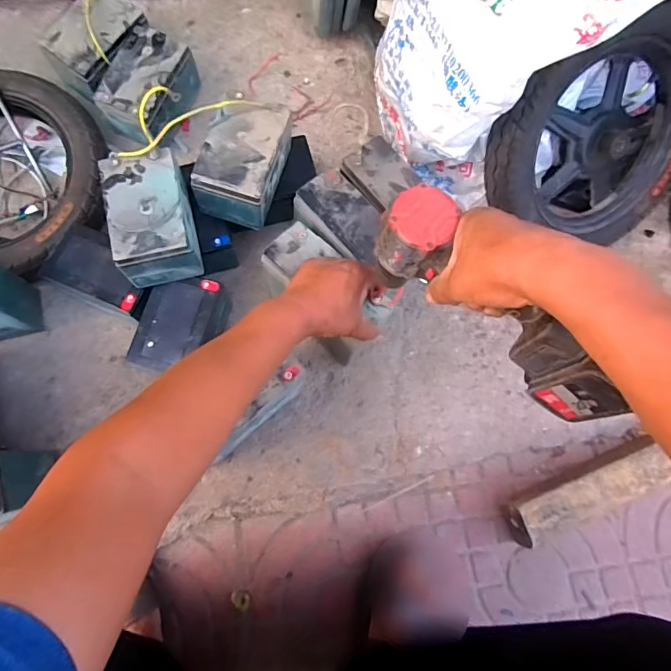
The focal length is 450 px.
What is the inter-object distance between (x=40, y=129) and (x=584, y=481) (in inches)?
41.60

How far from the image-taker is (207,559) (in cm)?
68.5

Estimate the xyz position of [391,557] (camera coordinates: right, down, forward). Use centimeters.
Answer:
(8.2, 34.8, 72.1)

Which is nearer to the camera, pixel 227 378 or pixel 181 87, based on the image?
pixel 227 378

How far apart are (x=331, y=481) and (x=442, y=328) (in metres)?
0.311

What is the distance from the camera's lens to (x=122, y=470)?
29.0 centimetres

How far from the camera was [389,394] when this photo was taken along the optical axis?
732mm

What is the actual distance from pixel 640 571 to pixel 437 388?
43.7 centimetres

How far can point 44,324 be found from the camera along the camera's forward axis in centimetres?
69.2

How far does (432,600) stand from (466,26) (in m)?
0.764

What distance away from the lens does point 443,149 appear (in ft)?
2.136

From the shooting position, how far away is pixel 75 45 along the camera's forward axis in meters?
0.682

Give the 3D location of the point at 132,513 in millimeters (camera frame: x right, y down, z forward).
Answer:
(-131, 113, 280)

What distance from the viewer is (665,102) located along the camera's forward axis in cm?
72.2

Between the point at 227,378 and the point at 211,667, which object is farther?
the point at 211,667

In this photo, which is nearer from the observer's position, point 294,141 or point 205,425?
point 205,425

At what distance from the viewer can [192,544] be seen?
0.684 metres

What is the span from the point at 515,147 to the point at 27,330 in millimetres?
768

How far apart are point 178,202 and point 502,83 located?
39.8cm

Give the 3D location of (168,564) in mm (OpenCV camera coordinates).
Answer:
(-256, 346, 669)

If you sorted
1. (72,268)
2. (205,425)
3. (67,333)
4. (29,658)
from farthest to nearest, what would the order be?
1. (67,333)
2. (72,268)
3. (205,425)
4. (29,658)

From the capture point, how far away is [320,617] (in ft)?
2.260

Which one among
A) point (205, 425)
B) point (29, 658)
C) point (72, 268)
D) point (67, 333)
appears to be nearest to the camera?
point (29, 658)
